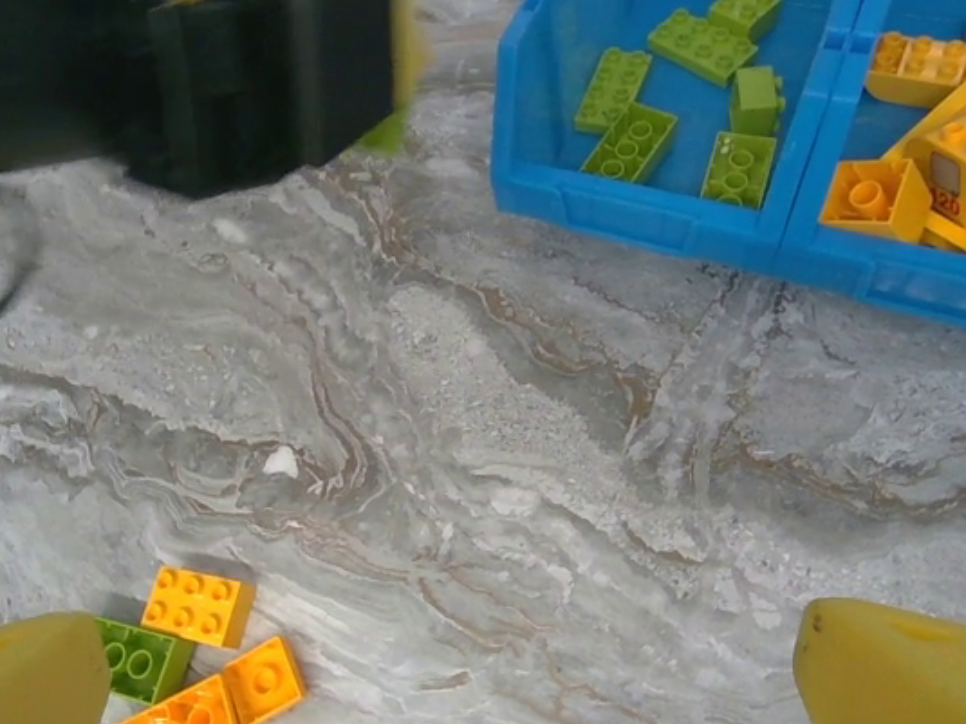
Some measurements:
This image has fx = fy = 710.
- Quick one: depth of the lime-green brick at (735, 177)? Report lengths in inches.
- 15.3 in
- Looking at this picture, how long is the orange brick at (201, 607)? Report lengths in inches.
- 2.0 in
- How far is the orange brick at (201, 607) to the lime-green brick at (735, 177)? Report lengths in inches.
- 14.3 in
